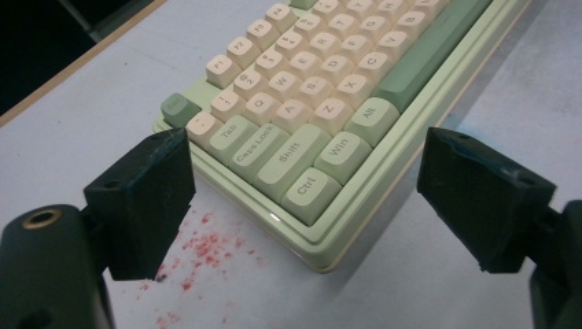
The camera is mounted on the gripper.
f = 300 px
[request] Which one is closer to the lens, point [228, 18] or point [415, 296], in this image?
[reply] point [415, 296]
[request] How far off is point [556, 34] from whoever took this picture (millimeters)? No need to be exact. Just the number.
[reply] 166
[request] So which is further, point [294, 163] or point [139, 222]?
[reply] point [294, 163]
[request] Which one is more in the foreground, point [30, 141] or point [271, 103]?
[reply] point [271, 103]
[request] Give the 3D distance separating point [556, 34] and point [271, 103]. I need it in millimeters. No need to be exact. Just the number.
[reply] 164
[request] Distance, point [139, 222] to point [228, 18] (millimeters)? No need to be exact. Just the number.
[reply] 291
